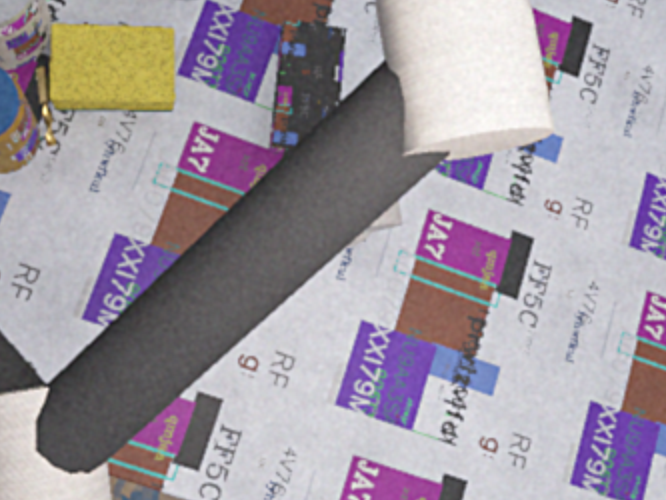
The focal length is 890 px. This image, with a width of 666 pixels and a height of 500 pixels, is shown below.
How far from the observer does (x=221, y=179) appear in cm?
81.3

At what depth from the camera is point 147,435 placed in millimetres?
780

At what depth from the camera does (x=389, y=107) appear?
354mm

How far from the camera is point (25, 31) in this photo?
70.8 cm

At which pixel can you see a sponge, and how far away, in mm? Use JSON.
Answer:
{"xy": [113, 69], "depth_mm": 762}

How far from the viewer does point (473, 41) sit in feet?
1.09

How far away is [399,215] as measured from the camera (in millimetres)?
716

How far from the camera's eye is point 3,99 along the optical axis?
0.64 metres

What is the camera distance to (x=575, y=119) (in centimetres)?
89.5

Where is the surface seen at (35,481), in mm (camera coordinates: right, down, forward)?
(-140, 108, 428)

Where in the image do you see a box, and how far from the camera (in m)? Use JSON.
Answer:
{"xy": [305, 81], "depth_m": 0.810}
